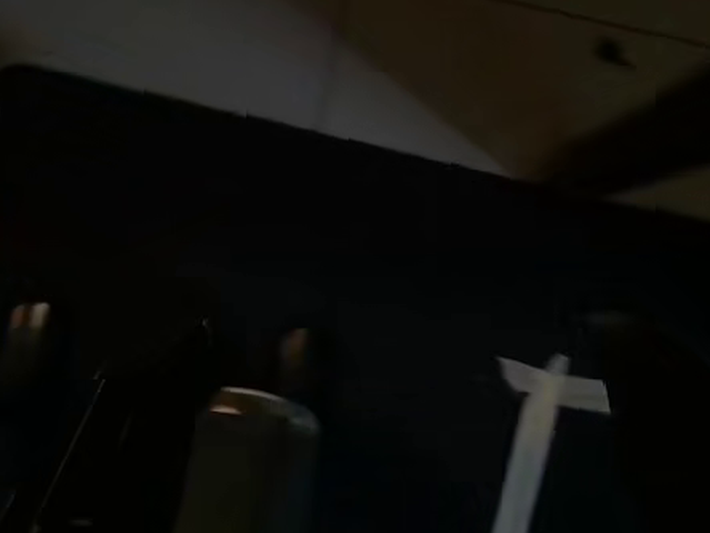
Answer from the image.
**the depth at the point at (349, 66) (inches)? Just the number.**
26.9

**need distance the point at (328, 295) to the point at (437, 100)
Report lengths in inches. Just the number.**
9.4

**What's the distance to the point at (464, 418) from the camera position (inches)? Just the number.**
27.0

